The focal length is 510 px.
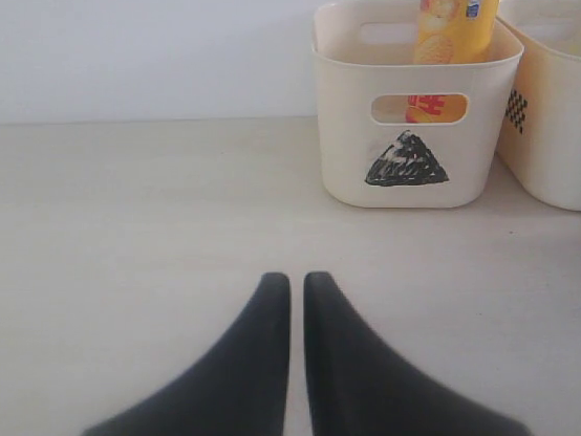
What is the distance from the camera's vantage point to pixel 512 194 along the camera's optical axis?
1.663ft

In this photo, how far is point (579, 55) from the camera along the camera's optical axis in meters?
0.621

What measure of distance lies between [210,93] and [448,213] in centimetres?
35.4

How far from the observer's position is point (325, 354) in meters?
0.082

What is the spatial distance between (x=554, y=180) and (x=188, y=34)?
44.3 cm

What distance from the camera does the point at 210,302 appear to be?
39.4 centimetres

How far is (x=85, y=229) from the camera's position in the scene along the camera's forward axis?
1.585 ft

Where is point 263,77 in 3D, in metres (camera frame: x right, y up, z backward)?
(-0.035, 0.182, -0.659)

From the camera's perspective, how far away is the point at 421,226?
0.466m

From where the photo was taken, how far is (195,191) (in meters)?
0.533

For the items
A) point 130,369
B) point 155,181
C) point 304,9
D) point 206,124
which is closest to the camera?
point 130,369

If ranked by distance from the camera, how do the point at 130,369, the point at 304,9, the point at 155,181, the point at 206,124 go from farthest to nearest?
the point at 206,124 > the point at 304,9 > the point at 155,181 > the point at 130,369

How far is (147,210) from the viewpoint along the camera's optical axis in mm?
506

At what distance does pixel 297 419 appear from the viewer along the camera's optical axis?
311 millimetres

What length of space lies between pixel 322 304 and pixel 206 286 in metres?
0.319

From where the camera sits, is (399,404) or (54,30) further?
(54,30)

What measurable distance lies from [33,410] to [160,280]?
0.126m

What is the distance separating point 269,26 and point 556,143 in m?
0.353

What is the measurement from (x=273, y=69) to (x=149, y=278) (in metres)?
0.346

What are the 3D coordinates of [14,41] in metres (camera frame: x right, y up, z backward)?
(-0.340, 0.218, -0.637)

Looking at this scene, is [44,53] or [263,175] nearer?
[263,175]

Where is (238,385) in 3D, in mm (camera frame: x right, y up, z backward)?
(-7, -22, -71)

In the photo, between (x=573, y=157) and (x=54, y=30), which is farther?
(x=54, y=30)
